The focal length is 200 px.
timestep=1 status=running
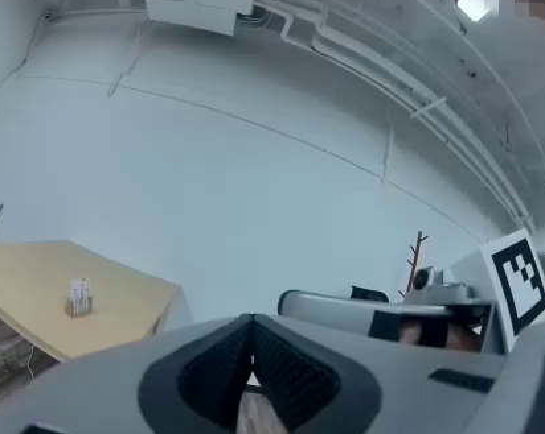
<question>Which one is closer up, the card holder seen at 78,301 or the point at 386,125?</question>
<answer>The card holder seen at 78,301</answer>
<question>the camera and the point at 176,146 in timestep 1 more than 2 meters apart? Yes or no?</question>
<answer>No</answer>
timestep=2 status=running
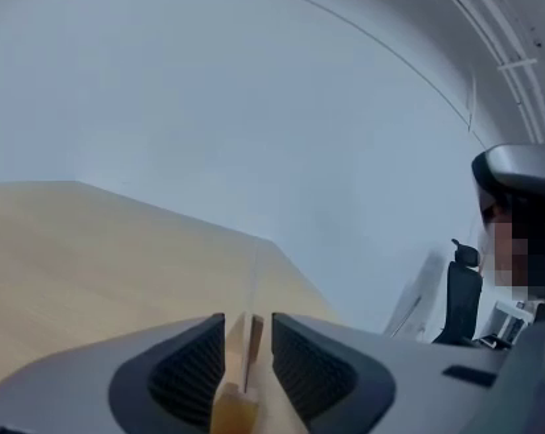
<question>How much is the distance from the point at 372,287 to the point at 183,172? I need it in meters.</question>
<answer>~1.30 meters</answer>
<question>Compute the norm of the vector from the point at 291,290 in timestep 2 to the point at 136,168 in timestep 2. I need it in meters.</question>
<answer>~0.80 meters</answer>
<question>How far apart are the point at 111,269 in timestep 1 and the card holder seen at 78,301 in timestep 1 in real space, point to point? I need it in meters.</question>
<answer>~0.60 meters</answer>
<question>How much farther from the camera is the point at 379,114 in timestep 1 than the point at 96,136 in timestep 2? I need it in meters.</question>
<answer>1.19 meters</answer>
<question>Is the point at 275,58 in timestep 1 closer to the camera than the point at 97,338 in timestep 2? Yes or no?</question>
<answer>No</answer>
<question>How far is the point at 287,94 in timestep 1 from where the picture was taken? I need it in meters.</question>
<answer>~1.60 meters</answer>
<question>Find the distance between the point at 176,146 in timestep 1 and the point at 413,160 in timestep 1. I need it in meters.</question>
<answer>~2.30 meters</answer>
